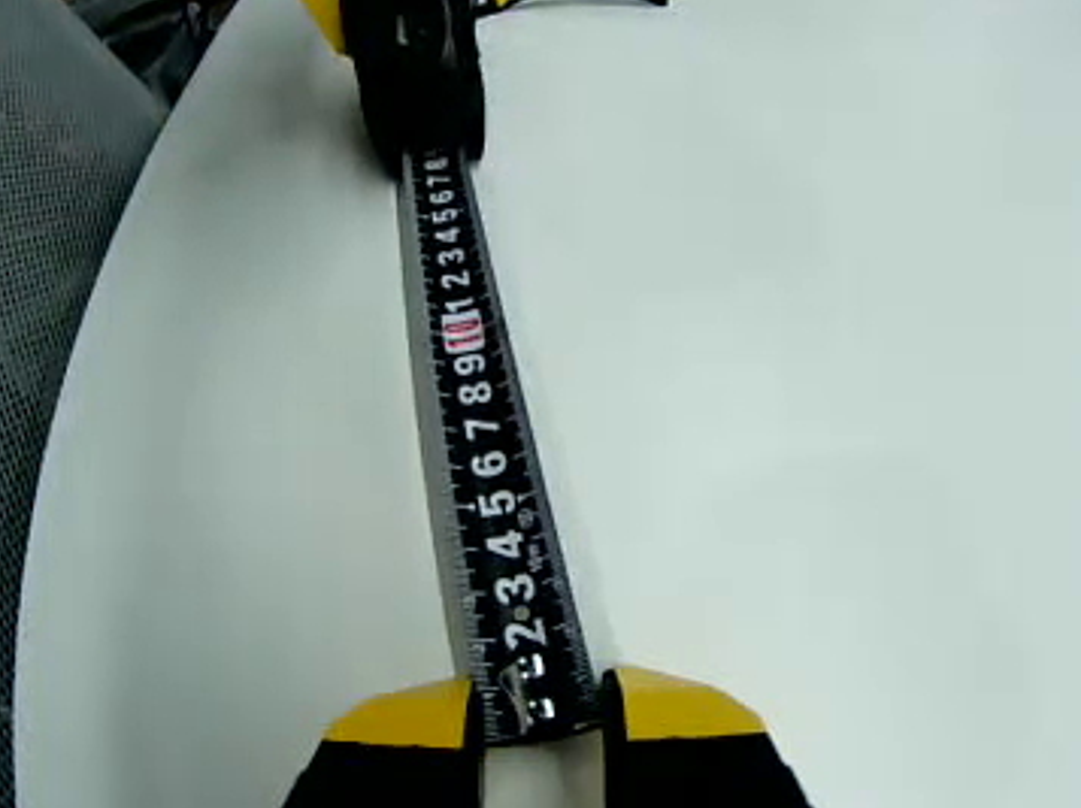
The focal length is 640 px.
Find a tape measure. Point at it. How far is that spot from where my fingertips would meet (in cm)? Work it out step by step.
Where the fingertips would meet: pixel (569, 668), depth ≈ 12.5 cm
Tape measure: pixel (501, 564), depth ≈ 13.0 cm
Forward = object depth − fingertip depth = 13.0 − 12.5 = 0.5 cm
Right of the fingertips ≈ -1.4 cm
Down from the fingertips ≈ -2.2 cm
Total distance = √(forward² + right² + down²) = √(0.5² + (-1.4)² + (-2.2)²) = 2.7 cm
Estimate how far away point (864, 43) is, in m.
0.298
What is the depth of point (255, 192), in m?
0.233
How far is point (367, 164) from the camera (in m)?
0.237
